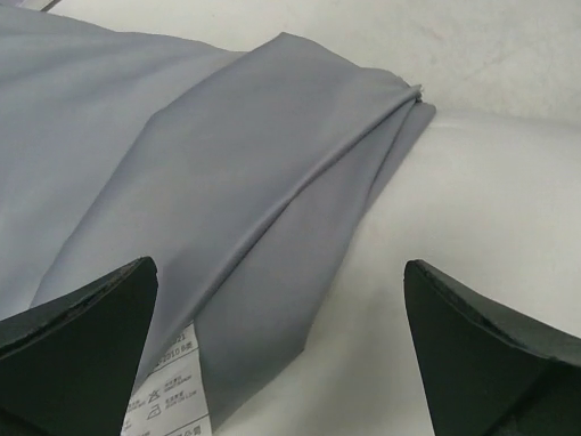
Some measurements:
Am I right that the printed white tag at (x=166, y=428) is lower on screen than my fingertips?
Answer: yes
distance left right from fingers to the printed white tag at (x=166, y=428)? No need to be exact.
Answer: 0.04 m to the left
